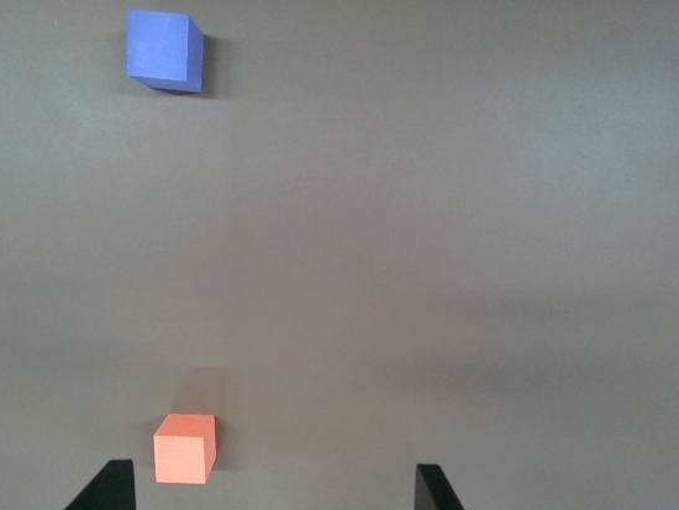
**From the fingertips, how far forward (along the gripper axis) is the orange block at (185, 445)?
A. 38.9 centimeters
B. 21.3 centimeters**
A. 38.9 centimeters

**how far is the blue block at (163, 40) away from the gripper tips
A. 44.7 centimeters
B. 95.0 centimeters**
A. 44.7 centimeters

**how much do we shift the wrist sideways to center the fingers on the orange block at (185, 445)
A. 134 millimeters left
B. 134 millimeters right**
A. 134 millimeters left

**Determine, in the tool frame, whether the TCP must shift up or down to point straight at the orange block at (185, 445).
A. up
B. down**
B. down

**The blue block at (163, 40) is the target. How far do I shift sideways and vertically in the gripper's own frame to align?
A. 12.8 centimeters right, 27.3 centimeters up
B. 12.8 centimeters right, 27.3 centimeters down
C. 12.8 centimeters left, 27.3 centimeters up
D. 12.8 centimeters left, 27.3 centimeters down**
C. 12.8 centimeters left, 27.3 centimeters up

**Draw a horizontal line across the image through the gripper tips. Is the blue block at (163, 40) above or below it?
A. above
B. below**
A. above

